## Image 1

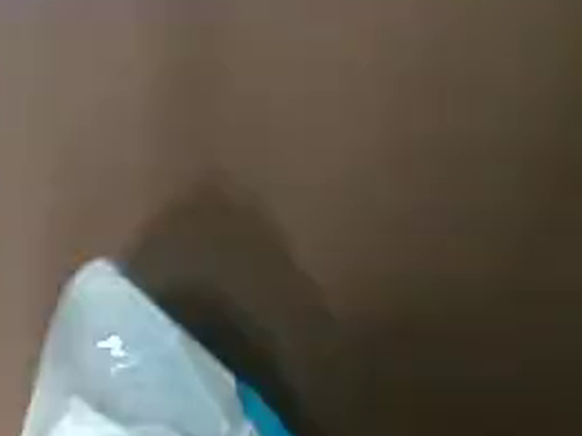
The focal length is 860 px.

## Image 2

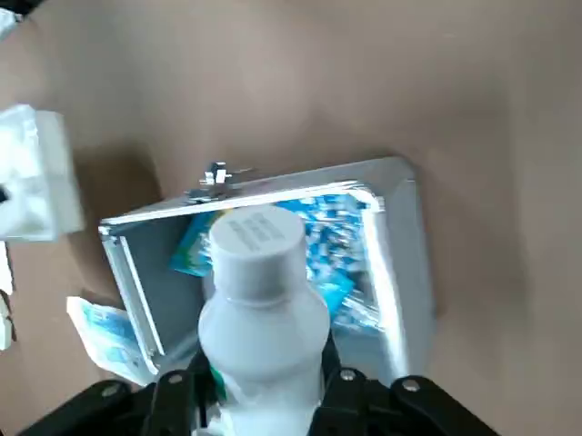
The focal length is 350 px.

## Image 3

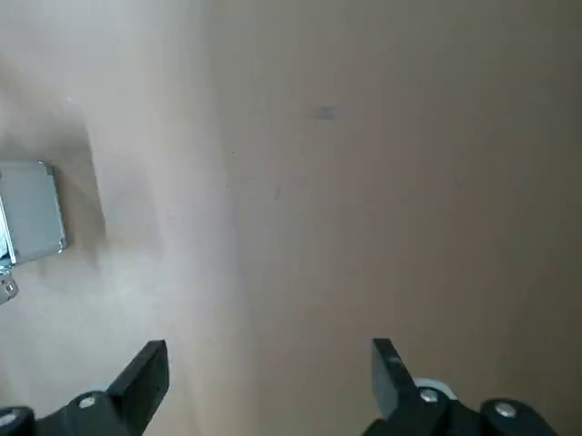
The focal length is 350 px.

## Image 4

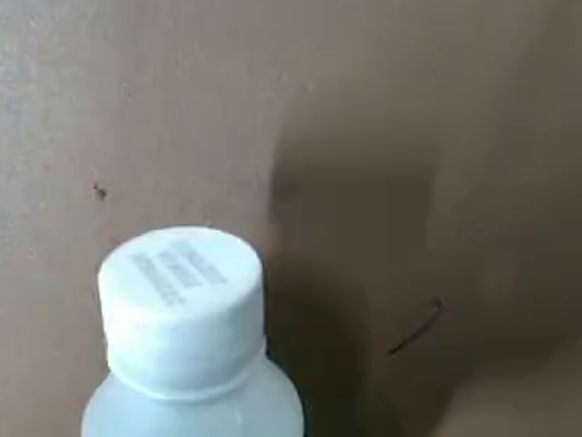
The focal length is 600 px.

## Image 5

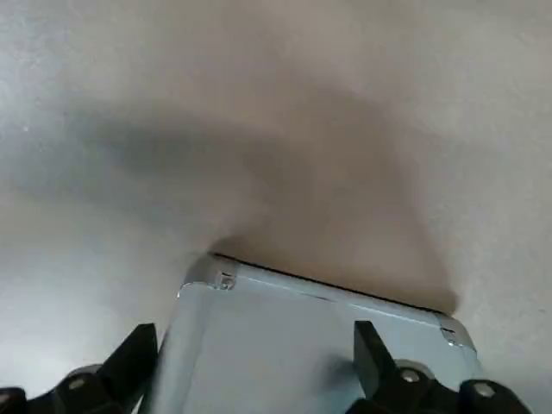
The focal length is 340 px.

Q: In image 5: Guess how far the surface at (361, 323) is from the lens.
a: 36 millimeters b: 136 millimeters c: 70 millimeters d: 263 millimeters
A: b
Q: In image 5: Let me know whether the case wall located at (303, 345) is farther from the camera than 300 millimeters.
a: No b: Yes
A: a
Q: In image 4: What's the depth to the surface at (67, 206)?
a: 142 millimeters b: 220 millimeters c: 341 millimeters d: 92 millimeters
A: a
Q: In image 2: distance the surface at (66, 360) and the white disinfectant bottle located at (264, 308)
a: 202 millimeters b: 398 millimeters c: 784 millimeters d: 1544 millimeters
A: c
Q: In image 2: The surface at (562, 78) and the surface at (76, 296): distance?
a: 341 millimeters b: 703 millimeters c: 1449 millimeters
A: b
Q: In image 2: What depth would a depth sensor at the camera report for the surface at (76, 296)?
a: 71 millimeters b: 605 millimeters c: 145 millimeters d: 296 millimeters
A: b
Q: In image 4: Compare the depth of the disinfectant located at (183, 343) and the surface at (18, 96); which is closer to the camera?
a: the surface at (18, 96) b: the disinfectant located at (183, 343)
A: b
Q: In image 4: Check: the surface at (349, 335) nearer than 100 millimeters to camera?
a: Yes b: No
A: b
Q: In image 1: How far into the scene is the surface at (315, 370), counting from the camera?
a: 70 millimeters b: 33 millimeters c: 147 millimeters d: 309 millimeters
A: c
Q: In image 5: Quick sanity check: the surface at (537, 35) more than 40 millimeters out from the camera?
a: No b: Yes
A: b
